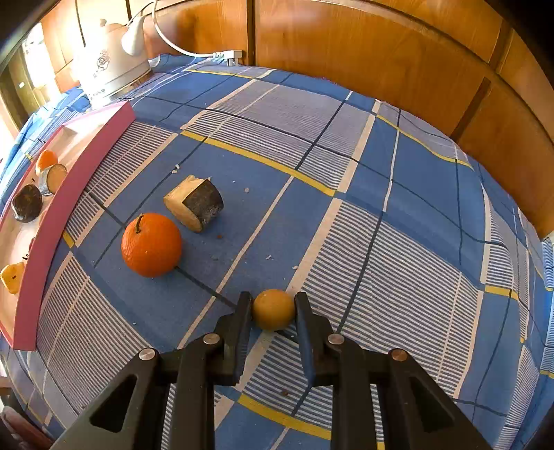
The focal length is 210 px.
The z-distance from the camera to the spot at [330, 411] is 4 inches.
Out of the spot at [400, 123] and the spot at [417, 186], the one further from the camera is the spot at [400, 123].
The spot at [433, 214] has a depth from the camera of 6 inches.
The depth of the spot at [186, 199] is 5 inches.
